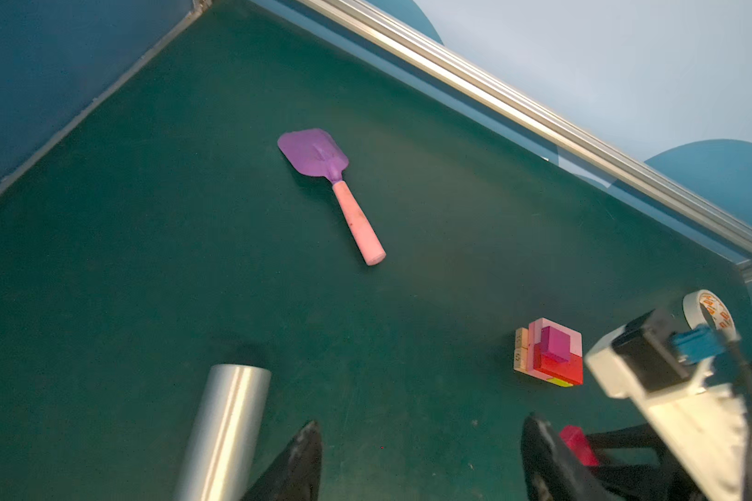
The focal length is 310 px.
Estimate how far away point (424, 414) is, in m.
0.328
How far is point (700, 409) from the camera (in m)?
0.156
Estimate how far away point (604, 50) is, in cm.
44.3
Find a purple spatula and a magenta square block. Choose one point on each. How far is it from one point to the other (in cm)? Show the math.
Purple spatula: pixel (312, 150), depth ≈ 37.9 cm
Magenta square block: pixel (555, 340), depth ≈ 35.6 cm
Offset in the image plane ≈ 35.5 cm
Depth offset = 37.9 - 35.6 = 2.3 cm
Distance = √(offset in the image plane² + depth offset²) = √(35.5² + 2.3²) = 35.6 cm
